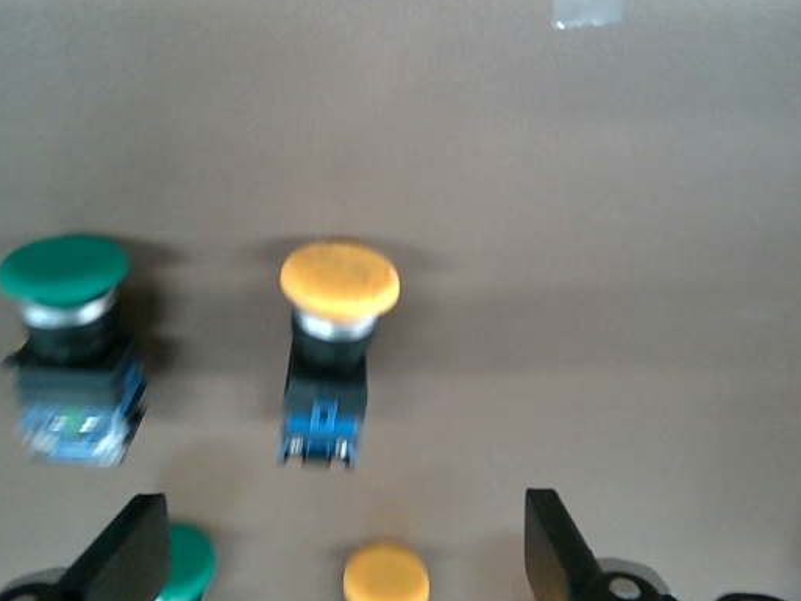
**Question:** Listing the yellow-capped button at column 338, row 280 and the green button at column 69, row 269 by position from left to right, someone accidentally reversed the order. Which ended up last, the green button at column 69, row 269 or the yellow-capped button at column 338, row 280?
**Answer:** the green button

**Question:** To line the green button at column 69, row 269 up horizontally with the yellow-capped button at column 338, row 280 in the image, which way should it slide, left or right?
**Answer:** right

